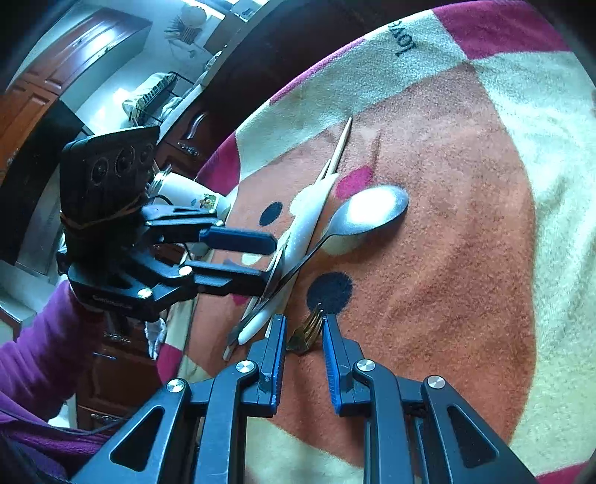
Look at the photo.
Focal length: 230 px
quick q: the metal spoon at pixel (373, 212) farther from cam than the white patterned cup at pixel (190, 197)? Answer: no
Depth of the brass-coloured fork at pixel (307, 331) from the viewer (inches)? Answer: It's about 5.3 inches away.
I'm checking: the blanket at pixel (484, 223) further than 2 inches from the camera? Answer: yes
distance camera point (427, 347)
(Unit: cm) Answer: Point (427, 347) sits about 8.2 centimetres away.
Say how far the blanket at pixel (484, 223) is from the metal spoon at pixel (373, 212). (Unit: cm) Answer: About 6.5 centimetres, straight-line.
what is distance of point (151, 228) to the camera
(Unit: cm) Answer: I'd say 15.5 centimetres.
